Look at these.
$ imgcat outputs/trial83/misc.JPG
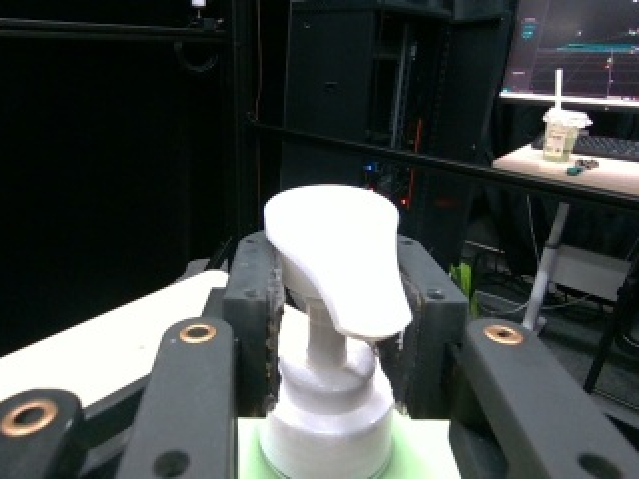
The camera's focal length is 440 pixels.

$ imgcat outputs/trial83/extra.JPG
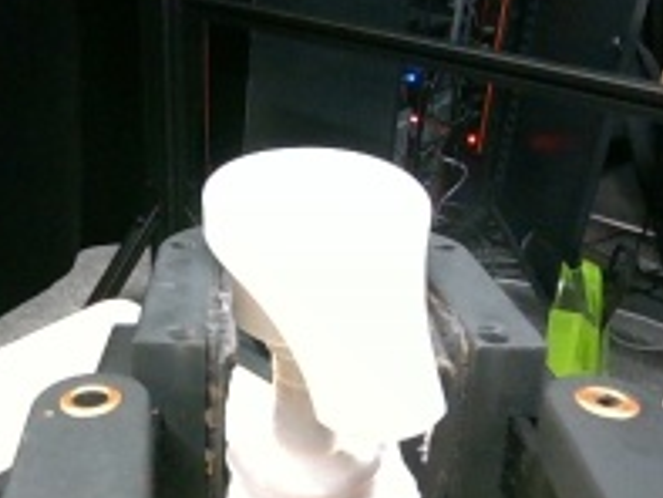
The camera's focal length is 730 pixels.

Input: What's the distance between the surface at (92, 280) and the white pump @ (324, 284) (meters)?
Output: Roughly 1.62 meters.
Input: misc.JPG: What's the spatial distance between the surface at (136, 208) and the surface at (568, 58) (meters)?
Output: It comes to 1.42 meters.
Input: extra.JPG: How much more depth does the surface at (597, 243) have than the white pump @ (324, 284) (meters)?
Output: Roughly 2.02 meters farther from the camera.
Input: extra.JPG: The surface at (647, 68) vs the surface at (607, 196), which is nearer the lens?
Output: That would be the surface at (647, 68).
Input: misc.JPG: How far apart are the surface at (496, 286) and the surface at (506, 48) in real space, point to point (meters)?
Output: That's roughly 1.06 meters.
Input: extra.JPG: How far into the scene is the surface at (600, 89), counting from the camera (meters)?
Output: 0.95 meters or so.
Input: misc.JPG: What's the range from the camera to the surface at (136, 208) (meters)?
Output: Somewhere near 1.41 meters.
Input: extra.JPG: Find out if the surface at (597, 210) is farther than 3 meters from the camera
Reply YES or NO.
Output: NO
